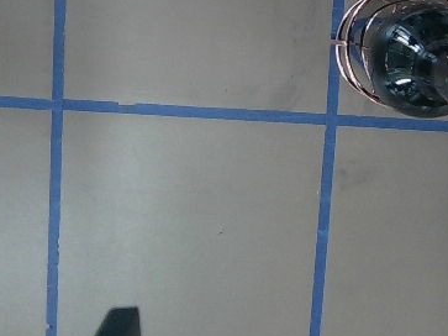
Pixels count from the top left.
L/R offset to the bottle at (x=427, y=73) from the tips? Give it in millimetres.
Right: 72 mm

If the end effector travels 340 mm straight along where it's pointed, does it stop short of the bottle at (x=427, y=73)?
No

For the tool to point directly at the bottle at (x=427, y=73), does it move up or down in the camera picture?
Up

